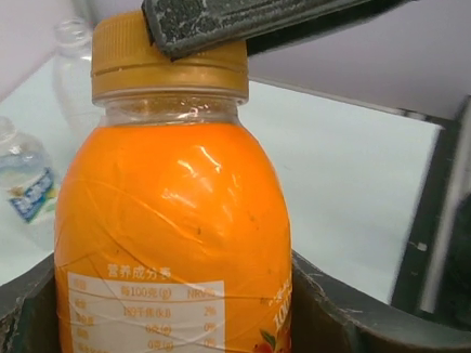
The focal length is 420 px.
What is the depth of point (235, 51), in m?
0.10
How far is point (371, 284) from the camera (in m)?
0.48
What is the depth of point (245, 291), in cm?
9.3
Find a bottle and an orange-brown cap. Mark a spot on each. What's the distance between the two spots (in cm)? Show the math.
Bottle: at (173, 226), depth ~ 8.8 cm
Orange-brown cap: at (130, 66), depth ~ 9.9 cm
Difference in the image plane ~ 3.8 cm
Depth difference = 9.9 - 8.8 = 1.1 cm
Total distance = sqrt(difference in the image plane**2 + depth difference**2) = sqrt(3.8**2 + 1.1**2) = 4.0 cm
